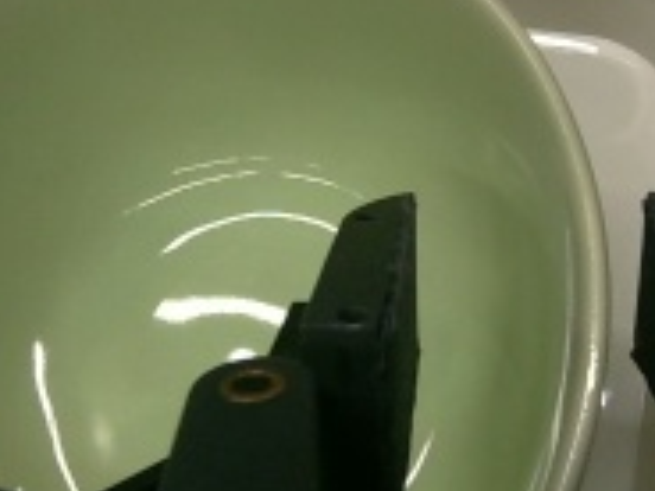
> Find the distance between pixel 478,439 and the camera. Round it.
roughly 5 inches
> From where this photo was taken, how far away is pixel 115,418? Round it.
roughly 5 inches
> Pixel 443,389 nearer to the lens than pixel 599,8? True or false?
true
> Please give distance of pixel 478,439 from pixel 382,243. Round it.
roughly 2 inches
